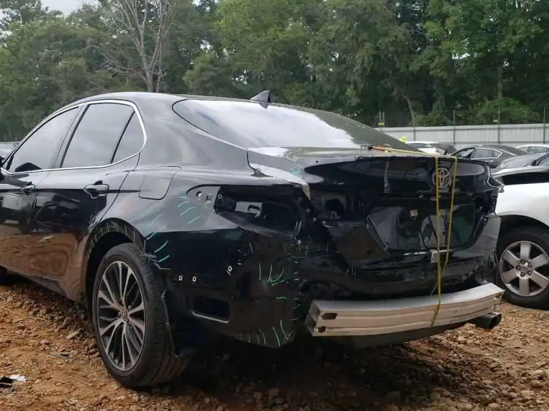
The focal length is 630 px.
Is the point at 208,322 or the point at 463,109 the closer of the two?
the point at 208,322

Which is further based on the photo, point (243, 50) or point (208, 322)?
point (243, 50)

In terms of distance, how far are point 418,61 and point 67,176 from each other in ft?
127

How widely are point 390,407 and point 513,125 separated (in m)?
32.0

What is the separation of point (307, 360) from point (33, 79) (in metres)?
59.9

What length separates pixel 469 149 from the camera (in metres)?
18.7

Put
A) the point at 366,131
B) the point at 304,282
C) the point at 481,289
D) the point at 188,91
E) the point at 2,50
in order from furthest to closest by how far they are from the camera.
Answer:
the point at 2,50 → the point at 188,91 → the point at 366,131 → the point at 481,289 → the point at 304,282

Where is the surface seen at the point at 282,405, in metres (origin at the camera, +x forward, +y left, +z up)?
(3.08, -0.04, -0.98)

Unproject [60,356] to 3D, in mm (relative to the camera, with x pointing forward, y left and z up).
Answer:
(3690, 1278, -901)

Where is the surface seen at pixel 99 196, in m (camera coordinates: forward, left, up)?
(3.37, 0.95, 0.05)

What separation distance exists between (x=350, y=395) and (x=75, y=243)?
173cm

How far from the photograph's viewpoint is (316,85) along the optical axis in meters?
45.0

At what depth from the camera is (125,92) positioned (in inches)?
152

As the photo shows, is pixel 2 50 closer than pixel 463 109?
No

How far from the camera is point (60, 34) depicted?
52869 millimetres

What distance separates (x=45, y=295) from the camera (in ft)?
16.2

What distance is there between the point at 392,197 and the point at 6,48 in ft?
228

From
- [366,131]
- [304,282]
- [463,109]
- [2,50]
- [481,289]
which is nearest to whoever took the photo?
[304,282]

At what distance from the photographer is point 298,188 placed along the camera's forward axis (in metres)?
2.61

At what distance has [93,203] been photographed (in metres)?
3.40

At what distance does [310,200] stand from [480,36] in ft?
124

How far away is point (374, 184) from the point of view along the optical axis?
274cm

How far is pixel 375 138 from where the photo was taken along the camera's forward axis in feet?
12.4
